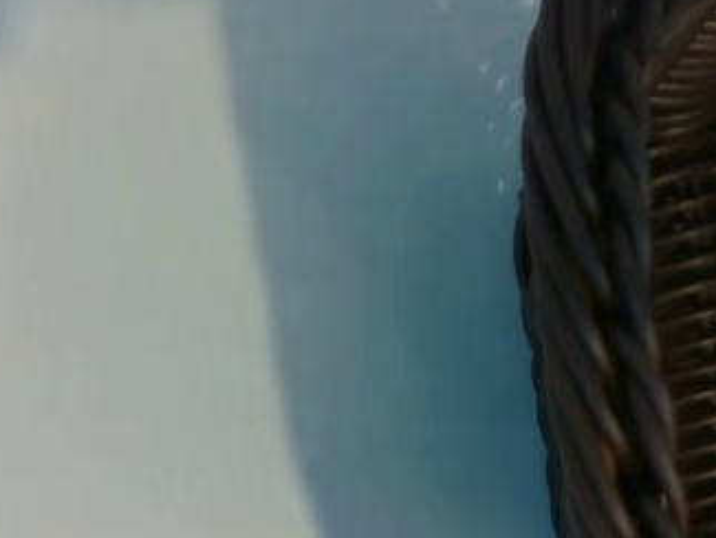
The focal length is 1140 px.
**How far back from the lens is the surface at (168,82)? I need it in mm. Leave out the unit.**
227

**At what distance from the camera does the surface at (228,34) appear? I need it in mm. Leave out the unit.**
229

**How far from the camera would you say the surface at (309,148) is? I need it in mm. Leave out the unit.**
233

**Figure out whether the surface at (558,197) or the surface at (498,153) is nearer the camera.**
surface at (558,197)

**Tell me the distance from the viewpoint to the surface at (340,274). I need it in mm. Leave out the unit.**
236

